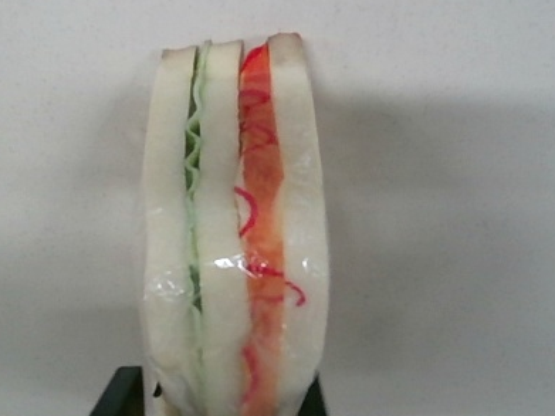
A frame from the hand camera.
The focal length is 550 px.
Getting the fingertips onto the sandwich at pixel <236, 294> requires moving 0.6 cm right, 3.7 cm up and 2.1 cm back.
